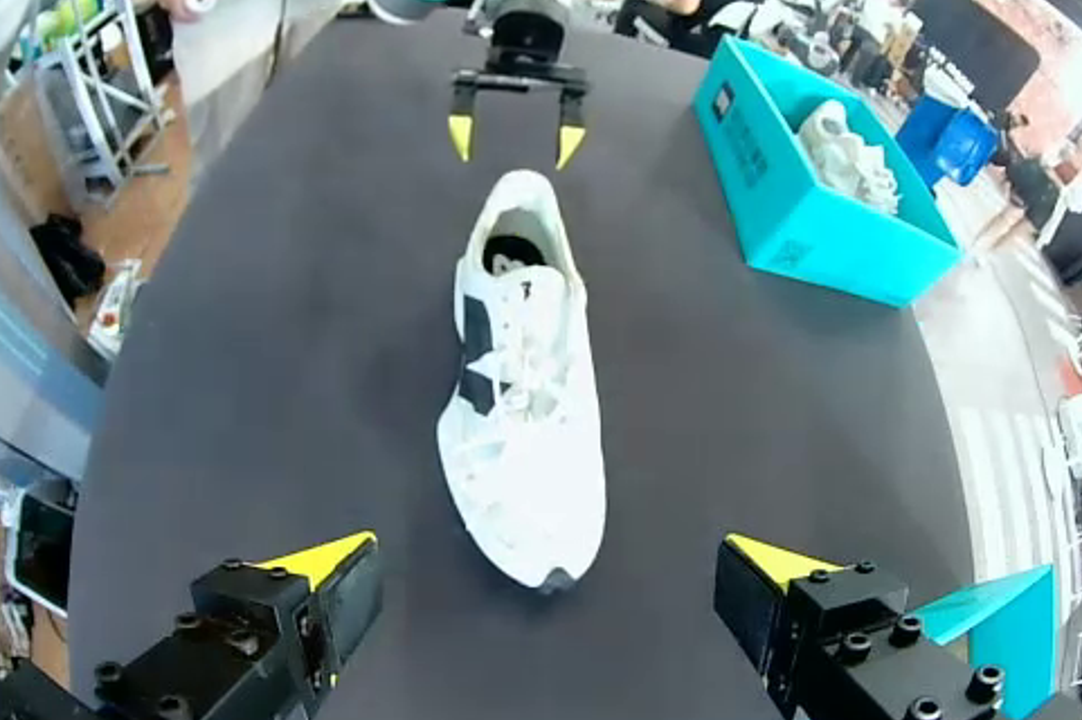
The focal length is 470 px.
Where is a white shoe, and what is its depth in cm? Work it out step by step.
Pixel: (532, 392)
Opposite edges: (455, 386), (594, 377)
Apparent size = sqrt((594 - 455)^2 + (386 - 377)^2) = 139 px
True size: about 9.2 cm
Distance = focal length * true size / apparent size = 470 * 9.2 / 139 = 31.1 cm
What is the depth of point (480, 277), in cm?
30.3
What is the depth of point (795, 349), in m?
0.465
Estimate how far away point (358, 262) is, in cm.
40.1
